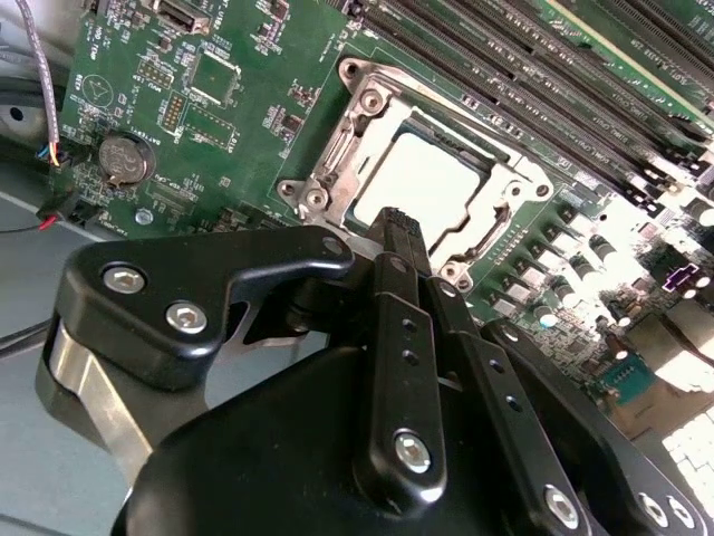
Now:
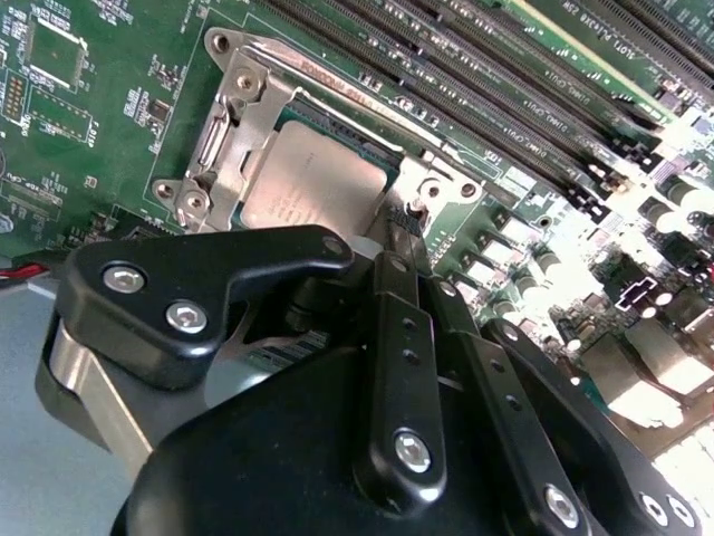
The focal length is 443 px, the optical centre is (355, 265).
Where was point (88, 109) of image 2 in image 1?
[233, 122]
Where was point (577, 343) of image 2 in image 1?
[627, 320]
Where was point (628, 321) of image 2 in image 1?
[669, 302]
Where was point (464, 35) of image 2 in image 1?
[551, 65]
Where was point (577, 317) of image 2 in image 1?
[625, 299]
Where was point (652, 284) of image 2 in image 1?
[694, 269]
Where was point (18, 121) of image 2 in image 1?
[173, 131]
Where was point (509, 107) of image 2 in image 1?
[582, 122]
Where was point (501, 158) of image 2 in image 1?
[571, 163]
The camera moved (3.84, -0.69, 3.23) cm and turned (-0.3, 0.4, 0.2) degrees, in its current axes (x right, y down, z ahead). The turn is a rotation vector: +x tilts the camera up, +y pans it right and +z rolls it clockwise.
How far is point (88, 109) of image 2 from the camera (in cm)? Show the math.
Match in image 1: (233, 122)
Lens distortion: small
Without the rotation = (233, 122) rotated by (0.3, -0.4, -0.2) degrees = (229, 120)
Disparity in x = 229 - 88 = 141 px
Pixels from centre = 229 - 355 = -126 px
Depth = (focal length · move right - pixels from centre · move ahead) / disparity = (443 · 3.84 - (-126) · 3.23) / 141 = (1701.12 - (-406.98)) / 141 = 2108.1 / 141 = 15.0 cm
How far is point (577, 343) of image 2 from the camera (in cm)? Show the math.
Match in image 1: (627, 320)
Lens distortion: small
Without the rotation = (627, 320) rotated by (0.3, -0.4, -0.2) degrees = (623, 316)
Disparity in x = 623 - 577 = 46 px
Pixels from centre = 623 - 355 = 268 px
Depth = (focal length · move right - pixels from centre · move ahead) / disparity = (443 · 3.84 - 268 · 3.23) / 46 = (1701.12 - 865.64) / 46 = 835.48 / 46 = 18.2 cm
